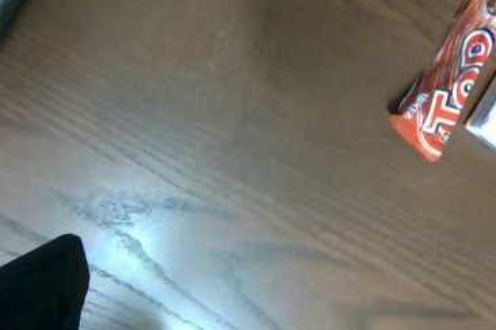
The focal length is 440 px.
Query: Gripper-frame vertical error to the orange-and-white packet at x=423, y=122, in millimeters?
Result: down: 85 mm
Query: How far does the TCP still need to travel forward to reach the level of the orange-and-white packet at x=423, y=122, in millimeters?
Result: 221 mm
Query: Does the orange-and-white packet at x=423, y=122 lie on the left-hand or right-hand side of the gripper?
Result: right
